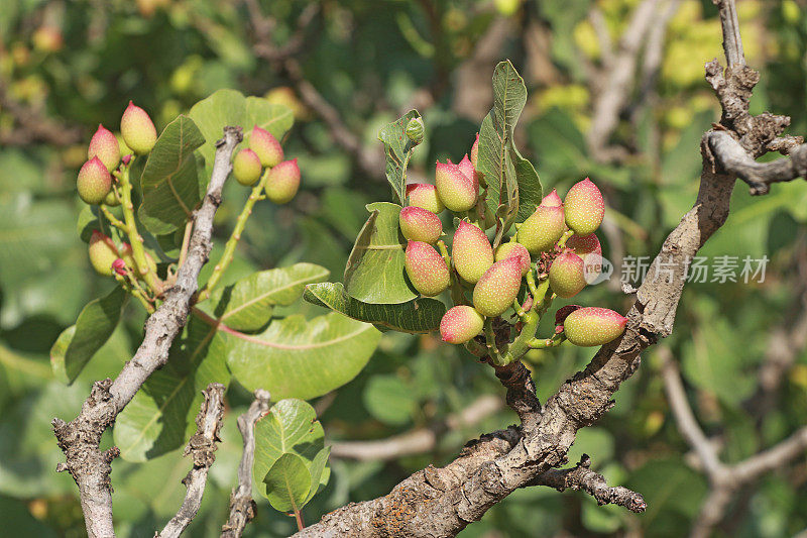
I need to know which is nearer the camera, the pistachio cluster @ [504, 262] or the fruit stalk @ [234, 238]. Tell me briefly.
Closer: the pistachio cluster

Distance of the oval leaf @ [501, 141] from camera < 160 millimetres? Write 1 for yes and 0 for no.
0

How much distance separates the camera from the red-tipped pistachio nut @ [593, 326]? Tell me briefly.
Depth: 357 millimetres.

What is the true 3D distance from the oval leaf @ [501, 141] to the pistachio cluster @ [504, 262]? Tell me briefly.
Best guess: 42 millimetres.

